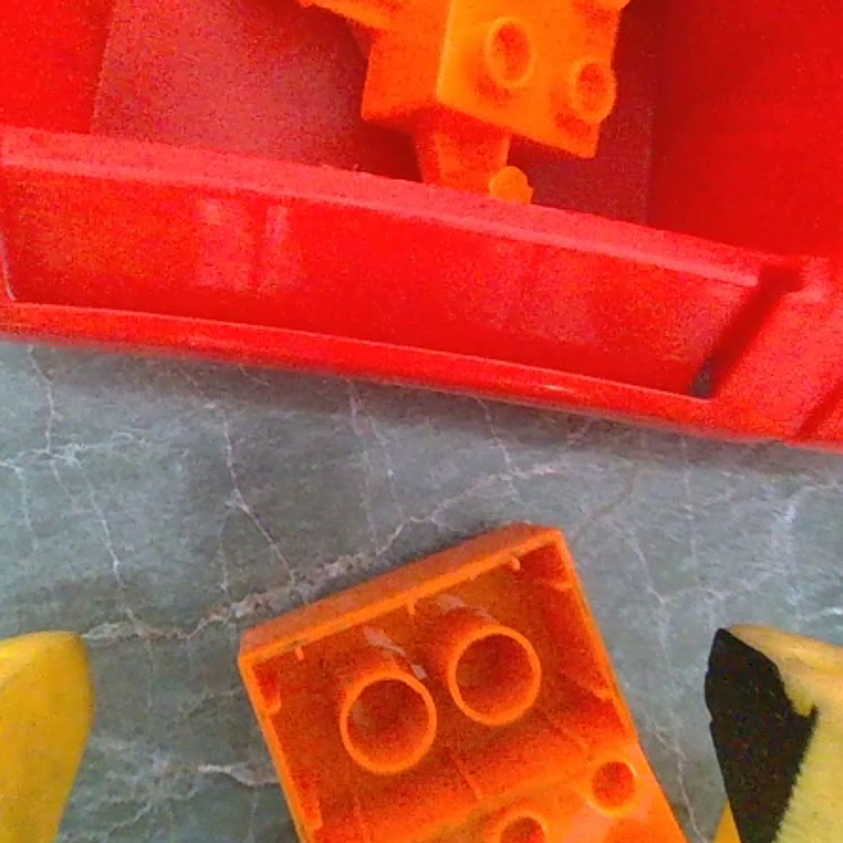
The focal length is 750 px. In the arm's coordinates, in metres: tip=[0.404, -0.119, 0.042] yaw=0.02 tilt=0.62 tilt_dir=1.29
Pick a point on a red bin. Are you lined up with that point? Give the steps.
Red bin: at (354, 297)
Spot straight below the gripper: (377, 651)
Offset right in the image ≈ -0.005 m
Offset up in the image ≈ 0.045 m
Image right, in the arm's axes = (cos(yaw), sin(yaw)) = (cos(0.02), sin(0.02)) = (1.000, 0.020)
Image up, in the arm's axes = (-sin(yaw), cos(yaw)) = (-0.020, 1.000)
Move = offset right * image right + offset up * image up = -0.005 * (1.000, 0.020) + 0.045 * (-0.020, 1.000) = (-0.006, 0.045) m
Target = tip + move = (0.404, -0.119) + (-0.006, 0.045) = (0.398, -0.074) m
Distance to move = sqrt((-0.006)^2 + 0.045^2) = 0.045 m
Lined up (within 0.02 m)? 0.045 >= 0.02, so no
